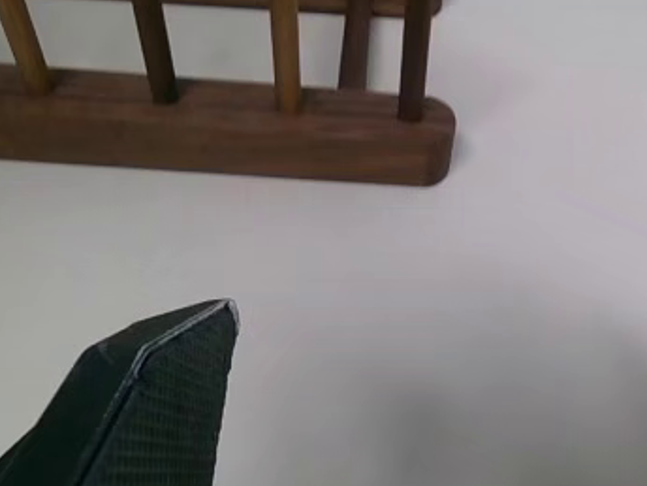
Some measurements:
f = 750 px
Of the point at (55,129) and the point at (32,451), the one sitting further away is the point at (55,129).
The point at (260,185) sits 0.228 meters from the camera.
Weighing the point at (506,413) against the point at (339,2) for camera distance, the nearer is the point at (506,413).
Looking through the camera, the point at (196,481) is about 0.088 meters away.
The z-distance from the camera to the point at (155,144) is 0.229 meters.
